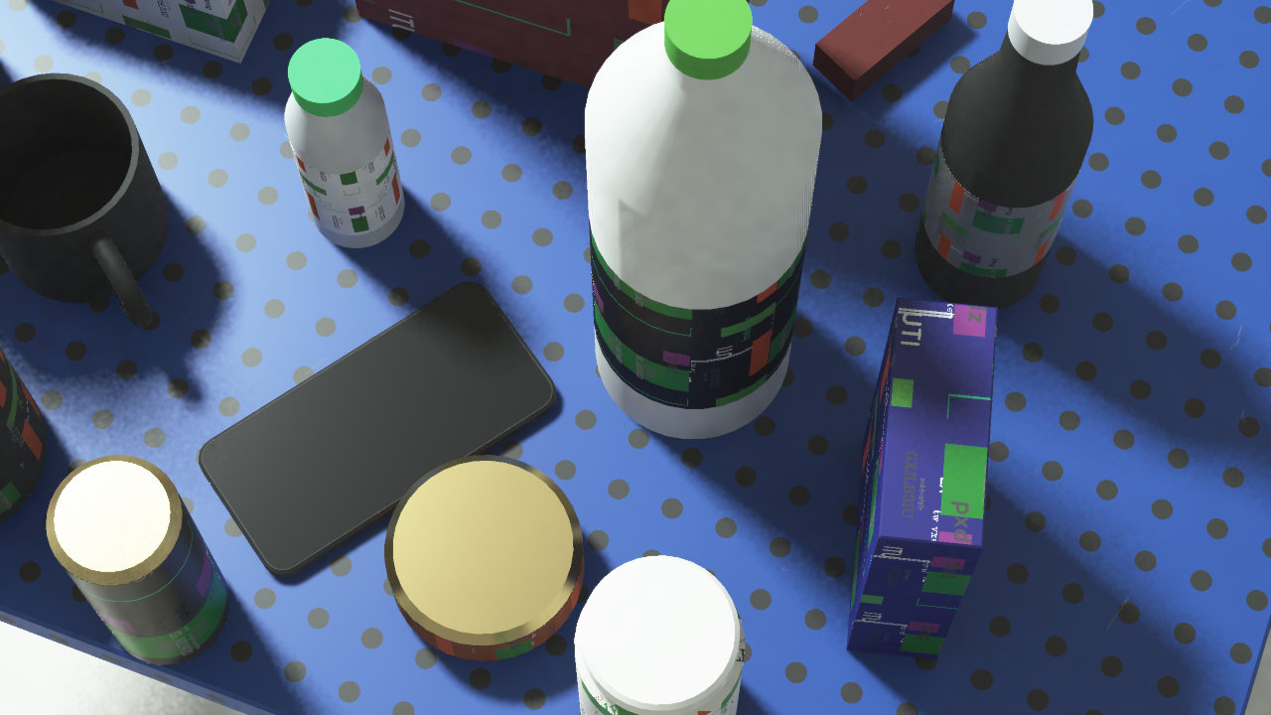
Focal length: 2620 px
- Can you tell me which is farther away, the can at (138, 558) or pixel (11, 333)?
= pixel (11, 333)
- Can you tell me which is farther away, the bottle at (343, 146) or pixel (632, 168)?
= bottle at (343, 146)
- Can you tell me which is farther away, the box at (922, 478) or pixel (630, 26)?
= pixel (630, 26)
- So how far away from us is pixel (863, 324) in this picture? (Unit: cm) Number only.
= 119
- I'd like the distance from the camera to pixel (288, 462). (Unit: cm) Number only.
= 116
